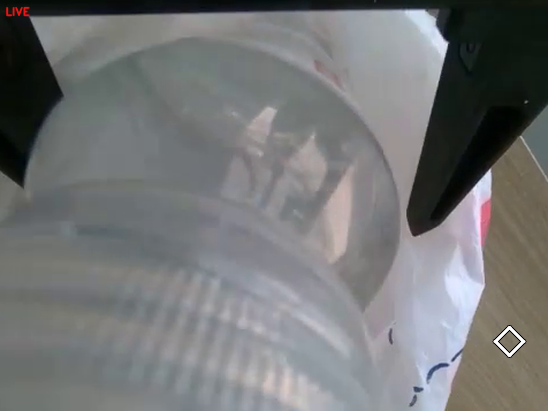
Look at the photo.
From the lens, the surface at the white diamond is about 27.7 cm away.
